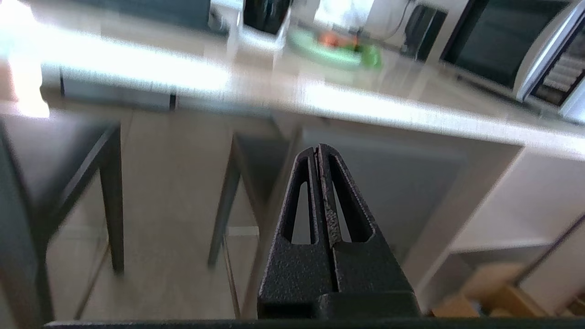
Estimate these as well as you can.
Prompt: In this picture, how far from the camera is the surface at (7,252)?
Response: 35.7cm

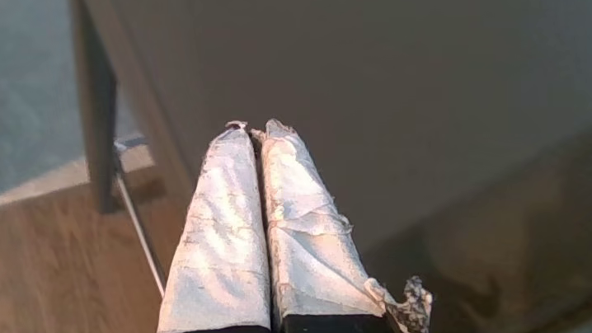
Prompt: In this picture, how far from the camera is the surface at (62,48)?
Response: 105.6cm

